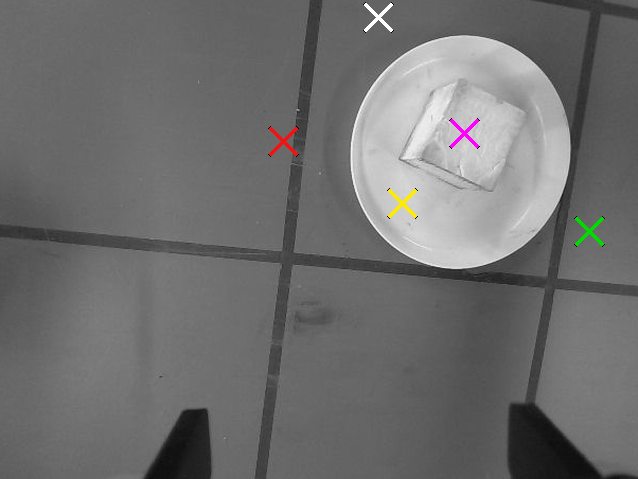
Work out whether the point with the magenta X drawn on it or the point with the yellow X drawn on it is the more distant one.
The point with the yellow X drawn on it.
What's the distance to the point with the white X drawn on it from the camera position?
About 38.6 cm.
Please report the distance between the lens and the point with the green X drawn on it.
About 43.4 cm.
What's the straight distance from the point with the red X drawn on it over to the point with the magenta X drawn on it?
About 13.9 cm.
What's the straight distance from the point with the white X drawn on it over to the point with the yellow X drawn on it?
About 14.9 cm.
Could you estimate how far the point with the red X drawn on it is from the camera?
About 39.1 cm.
